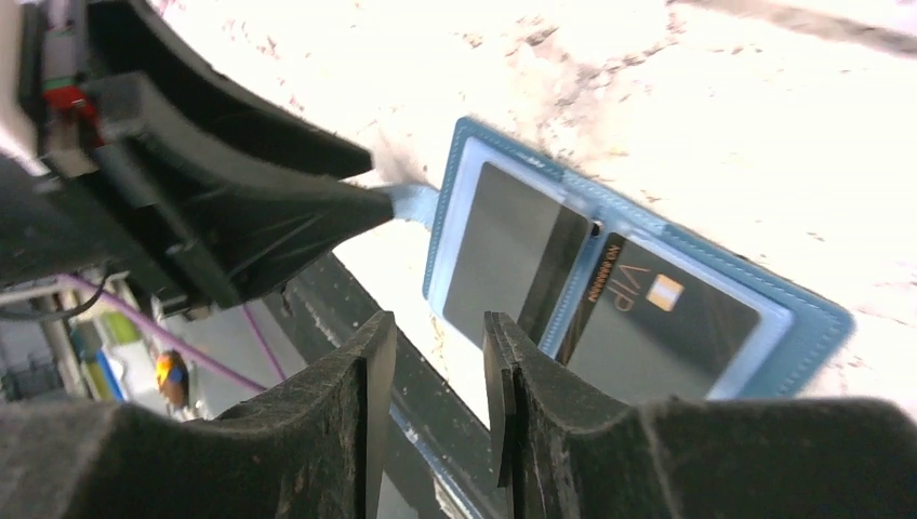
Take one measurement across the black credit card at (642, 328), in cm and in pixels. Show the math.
True size: about 5.3 cm
Edges: (582, 295), (722, 373)
Size in the image = sqrt((722 - 582)^2 + (373 - 295)^2) = 160 px
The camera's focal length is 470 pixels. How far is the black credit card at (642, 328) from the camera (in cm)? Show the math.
Distance from the camera = focal length * true size / size in the image = 470 * 5.3 / 160 = 15.6 cm
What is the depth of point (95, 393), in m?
1.829
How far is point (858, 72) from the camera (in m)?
0.117
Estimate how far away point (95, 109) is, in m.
0.127
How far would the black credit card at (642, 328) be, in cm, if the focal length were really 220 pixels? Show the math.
Distance from the camera = focal length * true size / size in the image = 220 * 5.3 / 160 = 7.3 cm
